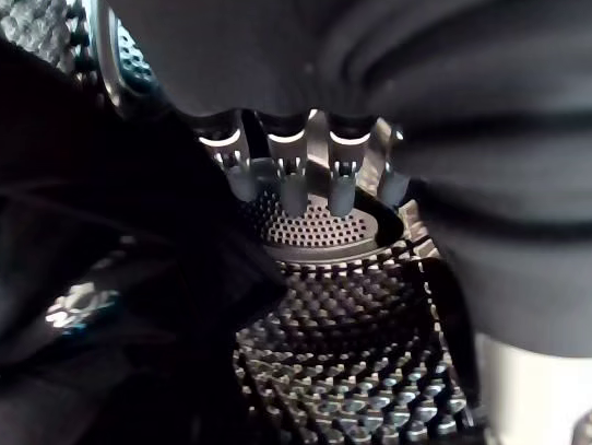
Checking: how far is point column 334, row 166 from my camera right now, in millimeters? Roughly 150 mm.
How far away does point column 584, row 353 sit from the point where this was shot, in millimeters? Its depth is about 62 mm.
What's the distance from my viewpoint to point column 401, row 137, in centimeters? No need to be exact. Estimated at 7 cm.
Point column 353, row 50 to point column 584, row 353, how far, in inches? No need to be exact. The distance is about 3 in.
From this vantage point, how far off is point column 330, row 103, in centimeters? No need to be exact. 8 cm.
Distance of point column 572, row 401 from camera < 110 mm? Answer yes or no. Yes
